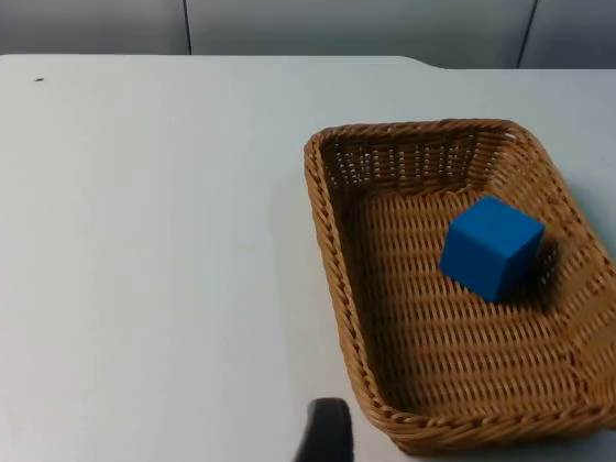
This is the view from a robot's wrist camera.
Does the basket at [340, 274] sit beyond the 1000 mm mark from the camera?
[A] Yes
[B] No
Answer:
[B] No
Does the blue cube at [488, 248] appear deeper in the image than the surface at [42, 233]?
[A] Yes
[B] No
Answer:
[B] No
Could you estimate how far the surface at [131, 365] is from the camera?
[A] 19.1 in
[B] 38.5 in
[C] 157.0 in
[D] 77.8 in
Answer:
[A] 19.1 in
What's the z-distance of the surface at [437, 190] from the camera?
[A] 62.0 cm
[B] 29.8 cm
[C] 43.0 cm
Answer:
[A] 62.0 cm
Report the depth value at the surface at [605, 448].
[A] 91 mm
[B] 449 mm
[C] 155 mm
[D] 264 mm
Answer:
[B] 449 mm
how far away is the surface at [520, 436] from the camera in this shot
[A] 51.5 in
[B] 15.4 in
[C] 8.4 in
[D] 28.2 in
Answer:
[B] 15.4 in
